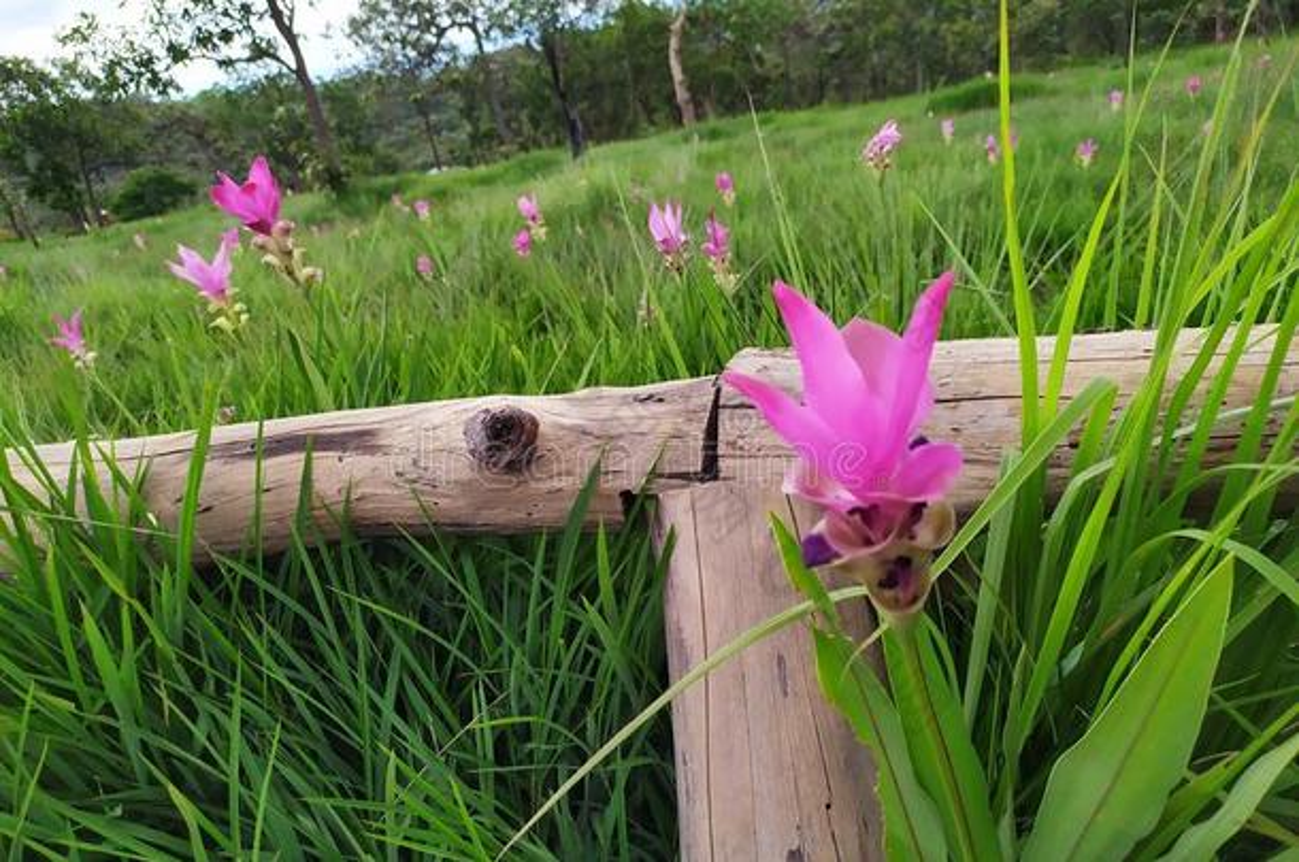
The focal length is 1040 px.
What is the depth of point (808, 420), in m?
0.418
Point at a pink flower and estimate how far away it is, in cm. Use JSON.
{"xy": [861, 431], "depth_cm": 41.6}
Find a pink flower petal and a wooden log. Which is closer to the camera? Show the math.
Pink flower petal: pixel (916, 365), depth ~ 39.9 cm
Wooden log: pixel (995, 399), depth ~ 84.1 cm
Comparison: 39.9 < 84.1
Closer: pink flower petal
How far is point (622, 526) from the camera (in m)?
0.956
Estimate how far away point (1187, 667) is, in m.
0.490
